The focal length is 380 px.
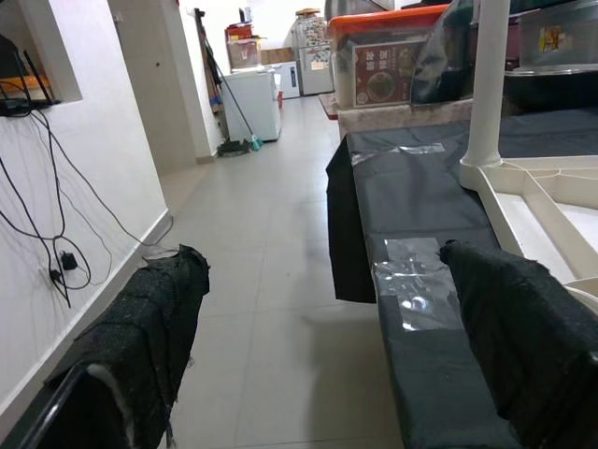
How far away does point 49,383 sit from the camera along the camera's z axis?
0.056 metres

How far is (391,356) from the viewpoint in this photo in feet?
0.853

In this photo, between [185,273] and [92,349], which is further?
[185,273]

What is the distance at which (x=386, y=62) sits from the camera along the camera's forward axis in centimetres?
116.9

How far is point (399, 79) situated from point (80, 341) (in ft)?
4.152

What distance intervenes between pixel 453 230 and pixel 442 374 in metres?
0.205

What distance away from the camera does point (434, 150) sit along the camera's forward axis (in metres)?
0.679

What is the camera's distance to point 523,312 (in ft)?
0.232

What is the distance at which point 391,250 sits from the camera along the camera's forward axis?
0.386 meters

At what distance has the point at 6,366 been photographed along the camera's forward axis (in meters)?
1.041

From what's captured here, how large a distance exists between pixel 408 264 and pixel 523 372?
29.4 cm

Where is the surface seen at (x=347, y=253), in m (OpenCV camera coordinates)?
(0.117, 0.083, 1.039)

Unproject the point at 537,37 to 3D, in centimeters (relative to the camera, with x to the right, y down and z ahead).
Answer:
(59.2, -47.2, 96.4)

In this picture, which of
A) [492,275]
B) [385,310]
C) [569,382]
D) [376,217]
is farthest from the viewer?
[376,217]

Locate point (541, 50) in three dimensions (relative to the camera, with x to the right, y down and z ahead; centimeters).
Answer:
(60.0, -43.7, 96.1)

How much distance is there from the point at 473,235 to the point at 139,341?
38.8cm

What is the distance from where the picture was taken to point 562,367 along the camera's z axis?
0.200 ft

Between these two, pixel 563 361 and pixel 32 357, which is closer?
pixel 563 361

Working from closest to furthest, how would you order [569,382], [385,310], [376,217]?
[569,382]
[385,310]
[376,217]

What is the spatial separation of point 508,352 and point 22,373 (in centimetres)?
139.7

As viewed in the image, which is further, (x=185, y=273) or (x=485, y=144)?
(x=485, y=144)

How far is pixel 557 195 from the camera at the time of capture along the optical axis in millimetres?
435

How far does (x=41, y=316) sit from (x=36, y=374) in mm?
171
